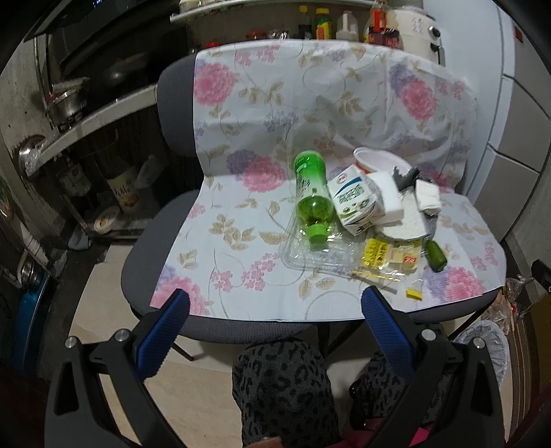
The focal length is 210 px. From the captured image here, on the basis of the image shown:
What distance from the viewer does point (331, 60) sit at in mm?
336

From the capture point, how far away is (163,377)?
58.1 cm

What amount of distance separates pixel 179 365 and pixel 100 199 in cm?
125.8

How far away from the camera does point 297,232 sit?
1.242 ft

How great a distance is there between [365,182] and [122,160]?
4.109 ft

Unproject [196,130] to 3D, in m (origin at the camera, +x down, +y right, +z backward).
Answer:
(-0.238, -0.183, -0.430)

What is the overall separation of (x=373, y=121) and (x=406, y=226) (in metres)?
0.267

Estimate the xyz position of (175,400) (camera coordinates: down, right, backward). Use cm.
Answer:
(60.8, -36.2, -52.1)

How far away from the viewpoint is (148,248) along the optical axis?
0.380 m

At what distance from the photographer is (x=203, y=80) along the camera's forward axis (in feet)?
1.236

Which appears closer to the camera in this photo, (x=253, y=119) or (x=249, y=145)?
(x=253, y=119)

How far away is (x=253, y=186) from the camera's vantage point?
1.676 ft

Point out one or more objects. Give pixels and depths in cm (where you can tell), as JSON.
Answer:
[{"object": "clear plastic tray", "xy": [317, 252]}, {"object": "white milk carton", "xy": [356, 203], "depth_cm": 31.5}, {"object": "green plastic bottle", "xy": [312, 195], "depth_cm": 33.7}]

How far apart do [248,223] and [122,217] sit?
1.050 meters

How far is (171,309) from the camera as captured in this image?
86 mm

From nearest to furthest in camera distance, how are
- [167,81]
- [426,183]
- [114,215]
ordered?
[426,183], [167,81], [114,215]

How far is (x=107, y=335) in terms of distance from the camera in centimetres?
66.9

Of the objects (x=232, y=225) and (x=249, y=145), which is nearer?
(x=232, y=225)
